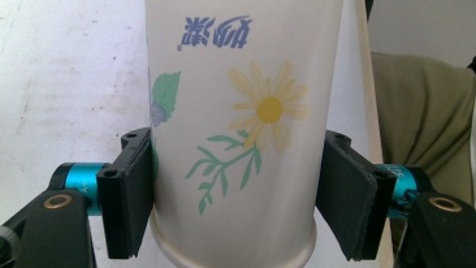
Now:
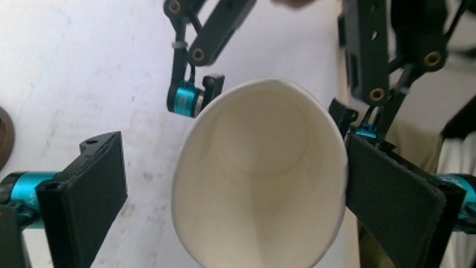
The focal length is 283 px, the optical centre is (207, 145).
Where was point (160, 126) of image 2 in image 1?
[148, 88]
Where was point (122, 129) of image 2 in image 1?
[106, 95]
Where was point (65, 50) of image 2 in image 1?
[29, 7]
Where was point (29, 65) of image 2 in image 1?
out of view
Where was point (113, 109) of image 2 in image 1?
[93, 73]
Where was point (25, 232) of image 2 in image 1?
hidden
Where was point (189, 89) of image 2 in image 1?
moved
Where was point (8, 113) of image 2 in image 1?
out of view
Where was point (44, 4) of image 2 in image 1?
out of view
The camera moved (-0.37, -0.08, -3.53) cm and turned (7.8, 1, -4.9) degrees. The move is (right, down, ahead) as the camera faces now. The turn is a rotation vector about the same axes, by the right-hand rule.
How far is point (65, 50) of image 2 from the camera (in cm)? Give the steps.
Same point in image 1: (29, 7)
Lens distortion: small
Without the rotation = (29, 7) rotated by (-7.8, -1, 4.9) degrees = (43, 37)
Shift in x = 43 − 65 = -22 px
Pixels from centre = 43 − 207 = -164 px
Depth = (focal length × move right − pixels from centre × move ahead) / shift = (283 × (-0.37) − (-164) × (-3.53)) / (-22) = (-104.71 − 578.92) / (-22) = -683.63 / (-22) = 31.1 cm
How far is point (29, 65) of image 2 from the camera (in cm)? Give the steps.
Same point in image 1: out of view, so can't triangulate
Estimated depth ≈ 29.7 cm
